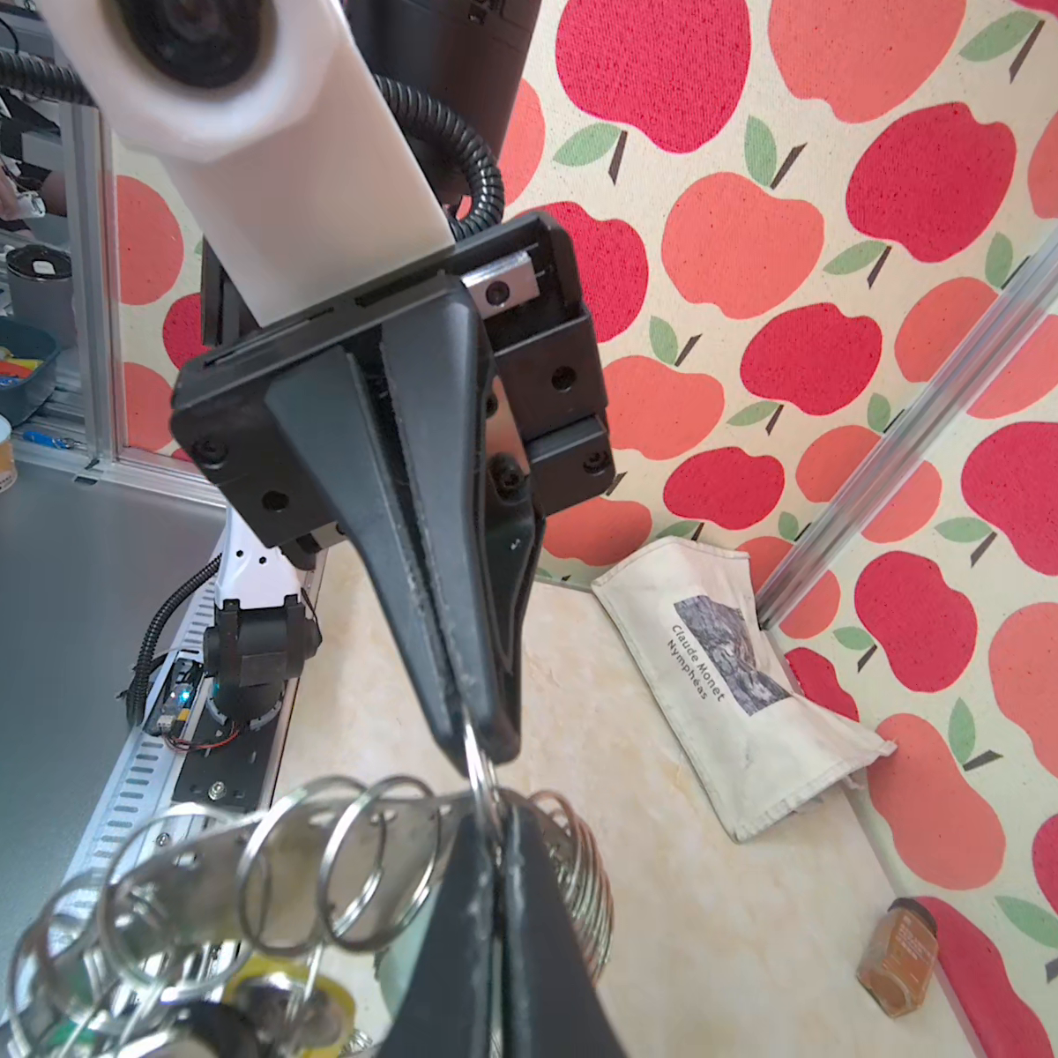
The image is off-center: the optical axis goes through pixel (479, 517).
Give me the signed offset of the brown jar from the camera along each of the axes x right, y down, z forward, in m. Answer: (0.384, 0.421, 0.570)
